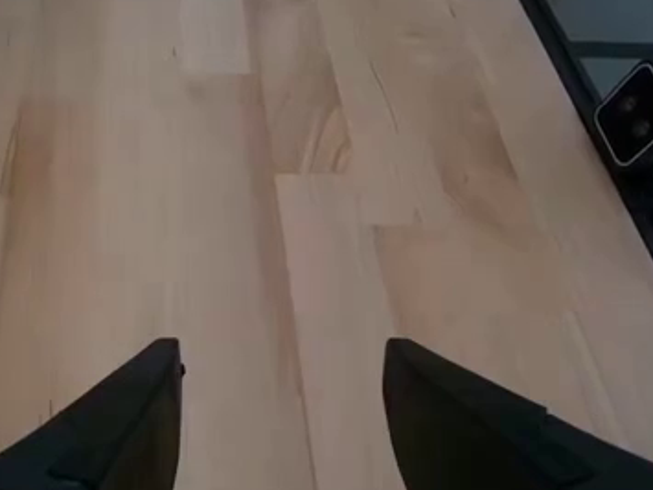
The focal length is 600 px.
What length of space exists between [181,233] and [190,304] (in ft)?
0.138

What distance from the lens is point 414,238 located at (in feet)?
1.076

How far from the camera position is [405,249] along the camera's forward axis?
323 mm

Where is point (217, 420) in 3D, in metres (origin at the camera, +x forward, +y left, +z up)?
(0.250, 0.047, -0.076)

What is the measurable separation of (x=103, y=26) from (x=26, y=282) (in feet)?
0.638

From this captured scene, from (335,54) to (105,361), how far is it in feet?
0.831

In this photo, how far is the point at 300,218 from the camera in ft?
1.048

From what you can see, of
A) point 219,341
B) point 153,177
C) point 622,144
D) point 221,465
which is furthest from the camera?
point 622,144

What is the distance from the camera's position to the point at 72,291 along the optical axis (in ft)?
0.878

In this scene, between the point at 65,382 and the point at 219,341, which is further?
the point at 219,341

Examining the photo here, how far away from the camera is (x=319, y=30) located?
1.356 feet

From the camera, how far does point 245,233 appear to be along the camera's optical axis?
307 mm

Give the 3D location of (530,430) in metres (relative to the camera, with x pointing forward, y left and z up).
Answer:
(0.075, -0.024, -0.022)

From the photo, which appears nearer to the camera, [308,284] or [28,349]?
[28,349]

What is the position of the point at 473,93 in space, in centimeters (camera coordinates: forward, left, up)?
(40.6, -9.3, 9.8)

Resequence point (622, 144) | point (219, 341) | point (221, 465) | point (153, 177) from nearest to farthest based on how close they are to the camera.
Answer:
point (221, 465), point (219, 341), point (153, 177), point (622, 144)

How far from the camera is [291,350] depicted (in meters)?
0.276

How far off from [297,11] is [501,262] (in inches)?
8.78

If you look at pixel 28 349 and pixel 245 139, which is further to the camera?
pixel 245 139

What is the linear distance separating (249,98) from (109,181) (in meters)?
0.103

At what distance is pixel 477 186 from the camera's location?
359 millimetres

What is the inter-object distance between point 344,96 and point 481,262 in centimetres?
13.4

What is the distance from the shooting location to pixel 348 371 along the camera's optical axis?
27.7 centimetres
